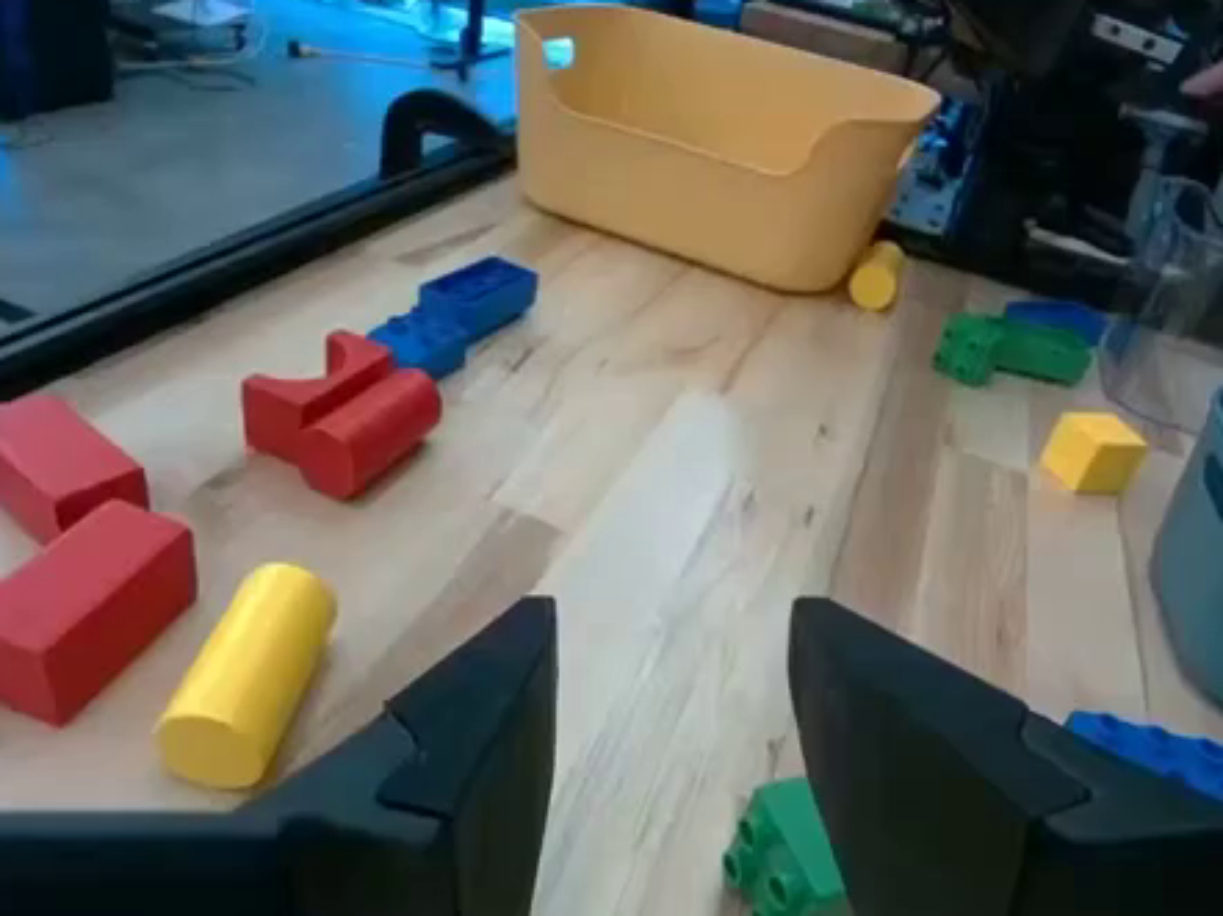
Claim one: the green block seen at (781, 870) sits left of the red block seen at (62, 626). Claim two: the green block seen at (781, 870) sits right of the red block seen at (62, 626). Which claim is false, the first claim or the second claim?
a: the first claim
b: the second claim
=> a
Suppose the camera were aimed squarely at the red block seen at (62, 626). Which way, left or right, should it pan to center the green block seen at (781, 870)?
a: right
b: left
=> a
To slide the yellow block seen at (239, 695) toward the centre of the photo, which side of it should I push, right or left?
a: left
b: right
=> a
